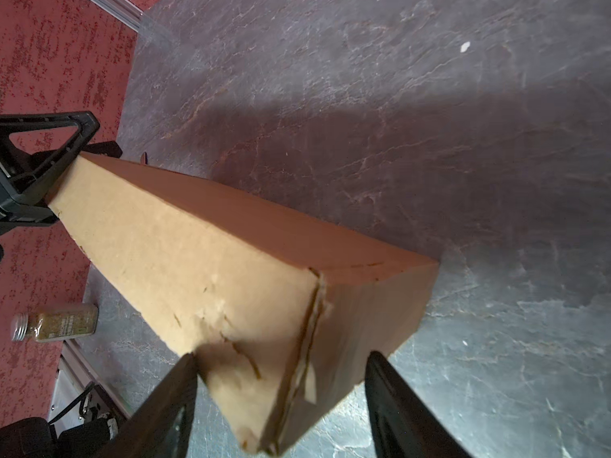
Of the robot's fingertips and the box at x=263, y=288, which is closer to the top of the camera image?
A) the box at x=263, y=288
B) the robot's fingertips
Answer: A) the box at x=263, y=288
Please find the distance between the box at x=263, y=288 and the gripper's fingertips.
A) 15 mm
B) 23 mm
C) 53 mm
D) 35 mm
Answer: D) 35 mm
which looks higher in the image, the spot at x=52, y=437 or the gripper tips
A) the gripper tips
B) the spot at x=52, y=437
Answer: A) the gripper tips
